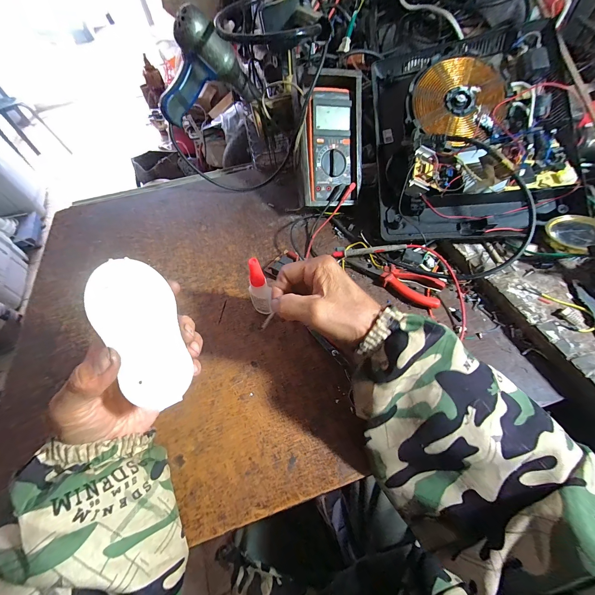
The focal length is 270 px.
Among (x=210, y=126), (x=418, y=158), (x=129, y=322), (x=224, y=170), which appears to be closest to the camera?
(x=129, y=322)

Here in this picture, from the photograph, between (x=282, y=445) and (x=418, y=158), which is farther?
(x=418, y=158)

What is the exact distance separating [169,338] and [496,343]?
0.397 m

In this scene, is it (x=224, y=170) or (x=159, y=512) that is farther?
(x=224, y=170)

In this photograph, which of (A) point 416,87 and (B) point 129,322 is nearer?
(B) point 129,322

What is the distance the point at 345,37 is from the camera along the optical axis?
1.813ft

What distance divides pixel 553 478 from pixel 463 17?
896 millimetres

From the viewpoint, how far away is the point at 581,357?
309mm

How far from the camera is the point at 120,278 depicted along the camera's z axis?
21.3cm

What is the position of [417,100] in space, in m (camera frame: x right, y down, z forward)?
(0.198, -0.324, 0.436)

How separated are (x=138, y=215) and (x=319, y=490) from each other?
1.772 feet

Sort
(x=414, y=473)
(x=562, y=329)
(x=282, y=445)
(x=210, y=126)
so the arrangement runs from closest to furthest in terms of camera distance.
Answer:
(x=414, y=473), (x=282, y=445), (x=562, y=329), (x=210, y=126)

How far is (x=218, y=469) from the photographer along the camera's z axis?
0.923 feet

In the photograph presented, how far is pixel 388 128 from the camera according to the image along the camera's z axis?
0.495 metres

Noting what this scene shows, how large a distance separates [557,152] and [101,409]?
2.227 feet

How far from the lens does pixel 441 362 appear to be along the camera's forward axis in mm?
233

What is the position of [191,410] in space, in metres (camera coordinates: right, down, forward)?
(-0.126, 0.135, 0.317)

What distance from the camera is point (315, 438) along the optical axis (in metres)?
0.297

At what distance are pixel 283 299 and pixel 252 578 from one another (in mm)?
484

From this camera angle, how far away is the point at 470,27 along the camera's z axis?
2.010 feet

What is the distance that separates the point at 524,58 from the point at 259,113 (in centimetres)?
45.7

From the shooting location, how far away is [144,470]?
22.6cm

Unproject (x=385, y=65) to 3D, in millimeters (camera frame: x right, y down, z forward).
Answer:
(174, -460, 527)
